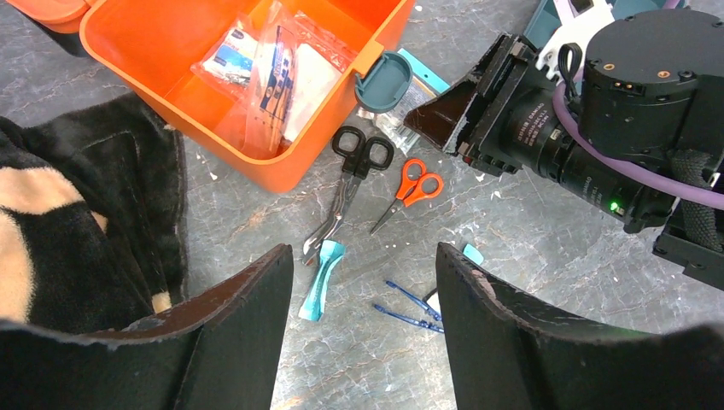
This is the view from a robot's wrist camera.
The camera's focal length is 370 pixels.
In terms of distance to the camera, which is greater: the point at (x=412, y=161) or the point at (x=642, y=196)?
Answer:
point at (x=412, y=161)
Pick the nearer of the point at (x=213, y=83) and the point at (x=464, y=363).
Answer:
point at (x=464, y=363)
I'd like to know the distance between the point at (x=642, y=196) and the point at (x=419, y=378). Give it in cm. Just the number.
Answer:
24.1
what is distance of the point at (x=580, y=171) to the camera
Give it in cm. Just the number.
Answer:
23.6
